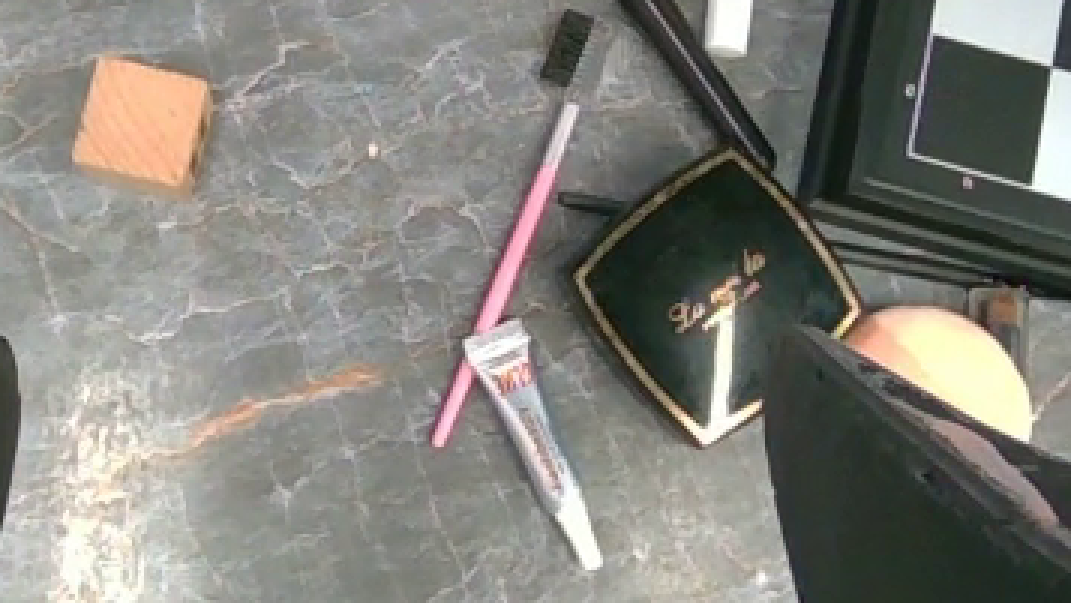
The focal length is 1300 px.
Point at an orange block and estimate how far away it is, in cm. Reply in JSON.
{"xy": [142, 121], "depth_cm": 34.1}
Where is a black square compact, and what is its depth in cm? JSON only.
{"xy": [715, 340], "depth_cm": 35.2}
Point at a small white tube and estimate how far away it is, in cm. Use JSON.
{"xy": [538, 436], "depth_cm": 35.5}
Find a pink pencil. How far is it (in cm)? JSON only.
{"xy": [514, 259], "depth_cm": 36.9}
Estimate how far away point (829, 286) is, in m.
0.36
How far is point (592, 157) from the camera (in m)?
0.38
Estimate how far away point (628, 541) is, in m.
0.36
